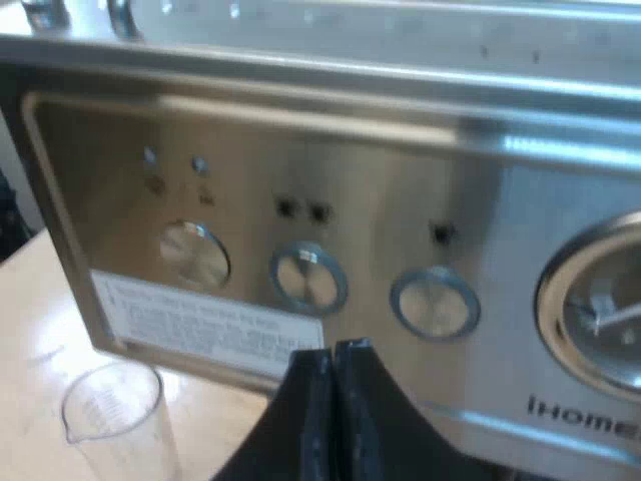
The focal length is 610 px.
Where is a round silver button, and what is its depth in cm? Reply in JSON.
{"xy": [194, 255], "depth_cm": 15.2}
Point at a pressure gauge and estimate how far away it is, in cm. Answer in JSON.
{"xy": [588, 301], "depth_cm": 12.5}
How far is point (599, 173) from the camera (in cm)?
10.6
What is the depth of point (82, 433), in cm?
32.2
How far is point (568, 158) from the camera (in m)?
0.106
